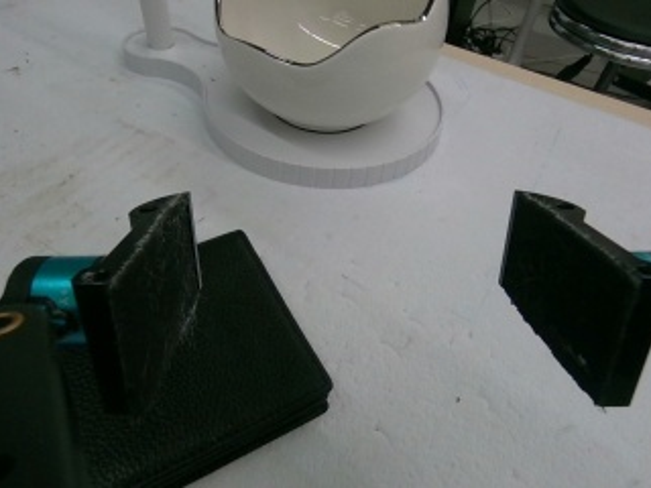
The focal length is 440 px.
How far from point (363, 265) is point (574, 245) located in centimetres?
14.6

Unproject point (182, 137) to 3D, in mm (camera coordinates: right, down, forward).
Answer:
(-94, -70, 286)

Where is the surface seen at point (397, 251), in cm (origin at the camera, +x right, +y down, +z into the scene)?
(3.8, 0.4, 23.7)

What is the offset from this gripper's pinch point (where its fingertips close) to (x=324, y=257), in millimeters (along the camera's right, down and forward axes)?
(-7, 0, 117)

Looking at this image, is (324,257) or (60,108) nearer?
(324,257)

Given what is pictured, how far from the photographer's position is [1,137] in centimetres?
27.3

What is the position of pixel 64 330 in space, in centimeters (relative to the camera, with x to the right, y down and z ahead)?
(-4.5, 1.5, 7.5)

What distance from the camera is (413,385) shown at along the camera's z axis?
0.613 ft

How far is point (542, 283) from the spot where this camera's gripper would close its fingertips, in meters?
0.044

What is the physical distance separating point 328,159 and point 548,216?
18.2 centimetres

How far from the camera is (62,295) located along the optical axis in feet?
0.257

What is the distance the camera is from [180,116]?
0.988 ft

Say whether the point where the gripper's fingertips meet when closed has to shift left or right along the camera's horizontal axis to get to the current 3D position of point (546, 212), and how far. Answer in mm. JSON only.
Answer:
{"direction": "right", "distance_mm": 40}

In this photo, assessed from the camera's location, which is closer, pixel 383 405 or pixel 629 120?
pixel 383 405

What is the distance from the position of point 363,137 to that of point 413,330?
0.132m

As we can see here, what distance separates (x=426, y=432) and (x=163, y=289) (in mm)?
128

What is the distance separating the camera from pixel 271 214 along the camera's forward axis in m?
0.246

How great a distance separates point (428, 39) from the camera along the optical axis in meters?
0.230

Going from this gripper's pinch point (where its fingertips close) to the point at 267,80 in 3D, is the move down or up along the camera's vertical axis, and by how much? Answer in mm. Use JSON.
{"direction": "up", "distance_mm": 94}

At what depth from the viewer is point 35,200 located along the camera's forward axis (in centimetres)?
23.9

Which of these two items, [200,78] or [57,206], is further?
[200,78]

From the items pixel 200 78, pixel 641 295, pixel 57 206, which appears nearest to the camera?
pixel 641 295

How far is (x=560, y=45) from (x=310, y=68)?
2149 mm

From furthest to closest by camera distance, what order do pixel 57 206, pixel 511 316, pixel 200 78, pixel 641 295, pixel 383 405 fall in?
pixel 200 78 > pixel 57 206 > pixel 511 316 > pixel 383 405 > pixel 641 295

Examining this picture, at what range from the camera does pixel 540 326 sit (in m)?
0.095

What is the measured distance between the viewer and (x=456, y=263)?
234 mm

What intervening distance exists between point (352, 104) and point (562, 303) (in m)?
0.177
